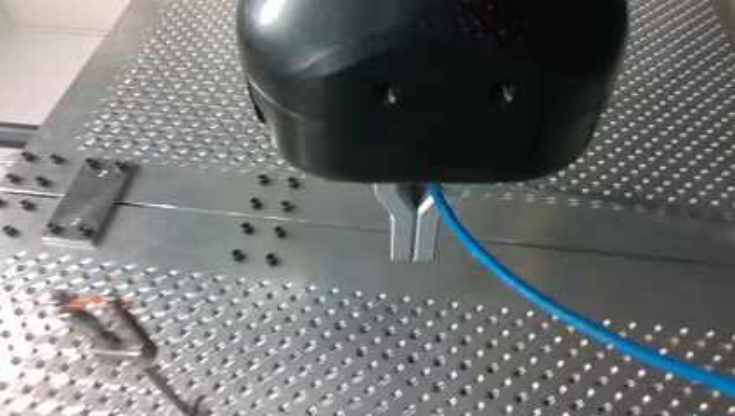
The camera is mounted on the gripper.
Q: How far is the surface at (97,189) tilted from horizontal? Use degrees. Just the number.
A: 1
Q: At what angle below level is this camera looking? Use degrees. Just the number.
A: 51
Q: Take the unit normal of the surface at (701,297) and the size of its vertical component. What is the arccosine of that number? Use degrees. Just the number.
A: 0
